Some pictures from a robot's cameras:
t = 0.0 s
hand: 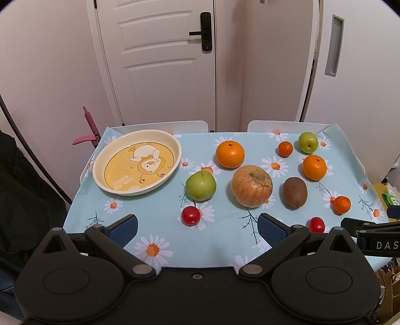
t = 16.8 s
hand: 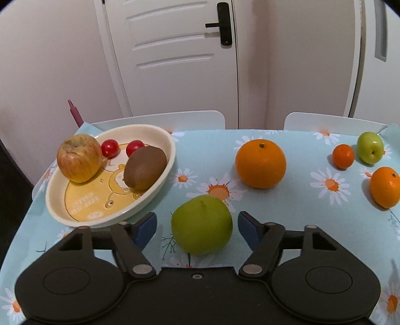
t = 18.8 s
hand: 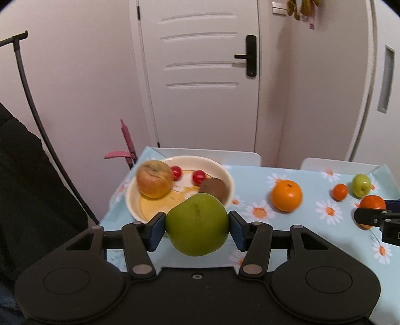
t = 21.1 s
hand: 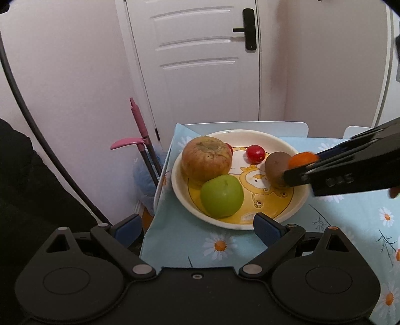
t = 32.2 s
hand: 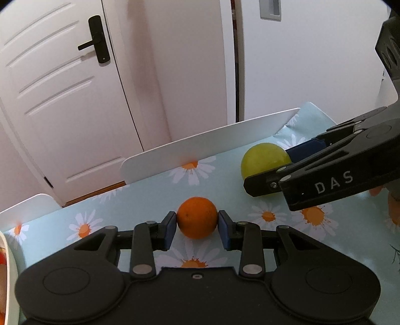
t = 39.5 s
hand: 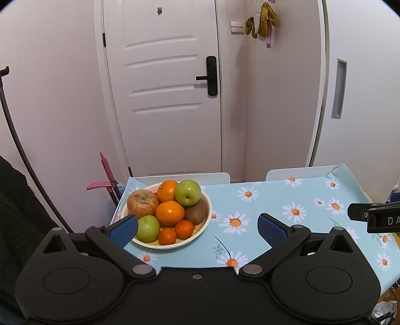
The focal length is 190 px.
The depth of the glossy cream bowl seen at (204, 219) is 0.38 metres.
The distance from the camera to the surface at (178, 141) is 1.39 metres.
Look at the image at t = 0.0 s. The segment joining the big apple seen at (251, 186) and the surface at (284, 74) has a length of 0.51 metres.
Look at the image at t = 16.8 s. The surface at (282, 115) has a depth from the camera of 0.83 metres.
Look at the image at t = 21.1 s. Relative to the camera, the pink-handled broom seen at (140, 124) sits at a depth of 0.47 metres.
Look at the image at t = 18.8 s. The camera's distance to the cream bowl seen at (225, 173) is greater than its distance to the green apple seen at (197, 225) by 0.24 metres.
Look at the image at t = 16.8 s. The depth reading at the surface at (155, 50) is 0.94 metres.
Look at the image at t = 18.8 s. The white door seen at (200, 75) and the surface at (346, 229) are 1.16 metres apart.
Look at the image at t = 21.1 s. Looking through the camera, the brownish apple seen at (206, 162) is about 0.23 metres away.
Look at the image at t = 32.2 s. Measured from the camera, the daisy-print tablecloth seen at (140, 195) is 0.21 metres away.
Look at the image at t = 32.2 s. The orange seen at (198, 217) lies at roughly 0.14 metres from the camera.
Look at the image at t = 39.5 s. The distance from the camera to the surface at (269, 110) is 0.85 metres.
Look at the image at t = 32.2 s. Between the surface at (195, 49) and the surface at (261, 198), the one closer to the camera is the surface at (261, 198).
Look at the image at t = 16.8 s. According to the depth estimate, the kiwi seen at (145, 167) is 0.21 metres from the camera.
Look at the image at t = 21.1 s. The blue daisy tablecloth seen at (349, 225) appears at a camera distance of 0.20 metres.
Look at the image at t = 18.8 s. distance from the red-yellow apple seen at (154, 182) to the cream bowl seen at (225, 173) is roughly 0.14 metres
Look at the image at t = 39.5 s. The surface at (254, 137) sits 1.17 metres from the camera.
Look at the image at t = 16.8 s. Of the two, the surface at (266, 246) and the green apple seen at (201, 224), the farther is the green apple seen at (201, 224).
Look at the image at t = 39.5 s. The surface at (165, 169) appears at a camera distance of 1.52 metres.
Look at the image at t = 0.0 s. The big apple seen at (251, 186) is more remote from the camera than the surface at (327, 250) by 0.22 metres.
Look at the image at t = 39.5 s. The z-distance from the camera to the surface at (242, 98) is 1.21 metres.
